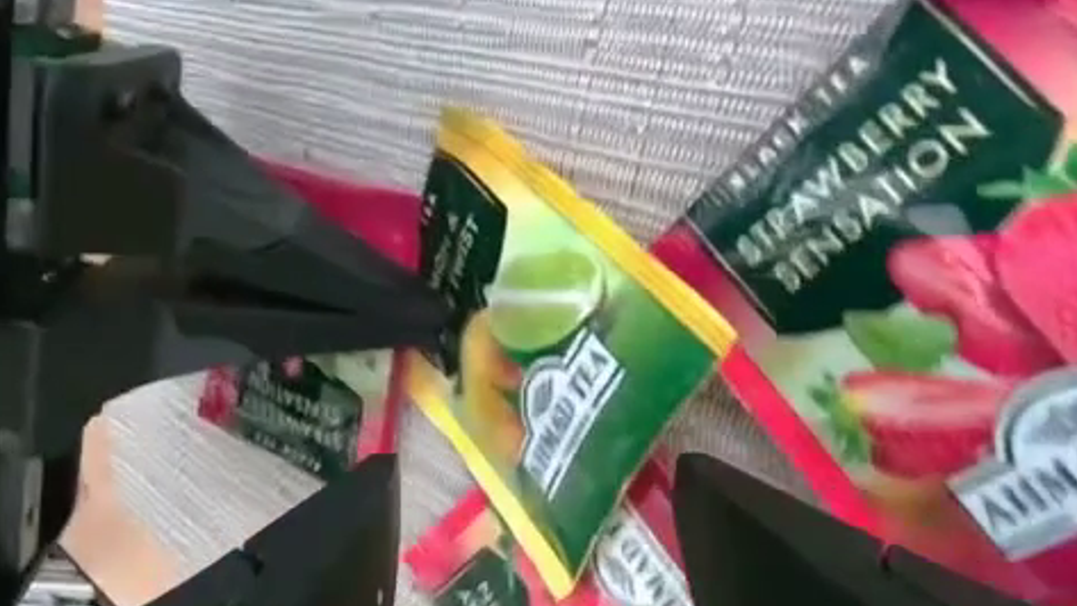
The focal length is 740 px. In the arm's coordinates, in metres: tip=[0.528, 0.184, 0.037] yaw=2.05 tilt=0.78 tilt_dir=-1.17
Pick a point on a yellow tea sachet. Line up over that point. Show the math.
Yellow tea sachet: pixel (586, 340)
Going straight down, the gripper lands at: (643, 430)
Offset right in the image ≈ -0.014 m
Offset up in the image ≈ 0.012 m
Image right, in the arm's axes = (cos(yaw), sin(yaw)) = (cos(2.05), sin(2.05)) = (-0.461, 0.887)
Image up, in the arm's axes = (-sin(yaw), cos(yaw)) = (-0.887, -0.461)
Move = offset right * image right + offset up * image up = -0.014 * (-0.461, 0.887) + 0.012 * (-0.887, -0.461) = (-0.004, -0.018) m
Goal = tip + move = (0.528, 0.184) + (-0.004, -0.018) = (0.524, 0.166) m
Distance to move = sqrt((-0.004)^2 + (-0.018)^2) = 0.018 m
Lined up before moving (within 0.02 m)? 0.018 < 0.02, so yes
